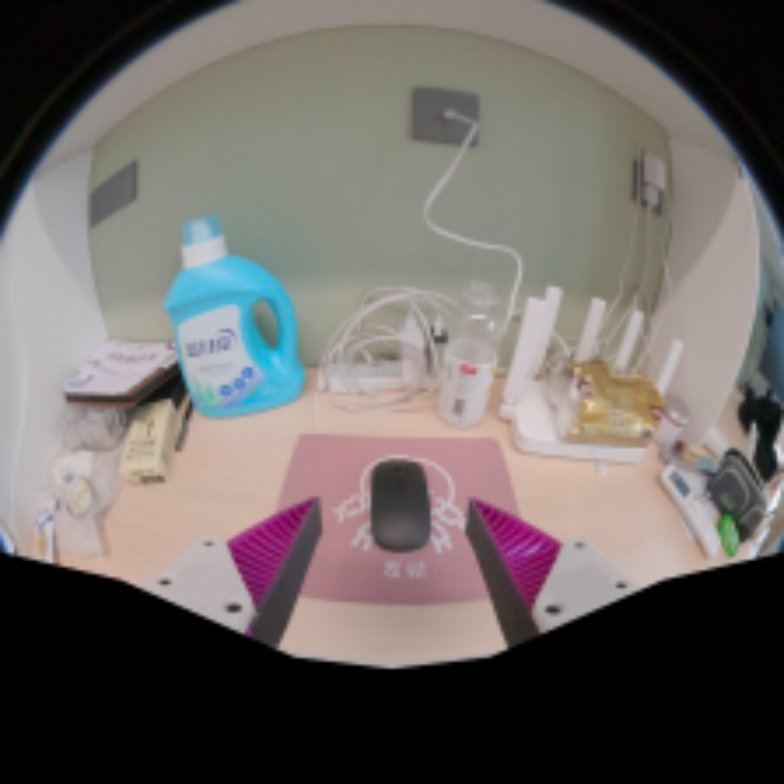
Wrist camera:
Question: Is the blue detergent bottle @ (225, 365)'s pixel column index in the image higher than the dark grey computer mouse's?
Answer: No

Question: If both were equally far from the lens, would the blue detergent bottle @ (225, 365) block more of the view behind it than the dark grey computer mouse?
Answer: Yes

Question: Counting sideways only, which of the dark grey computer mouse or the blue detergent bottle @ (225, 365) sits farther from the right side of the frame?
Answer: The blue detergent bottle

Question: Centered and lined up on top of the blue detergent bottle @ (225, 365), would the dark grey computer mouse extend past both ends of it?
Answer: No

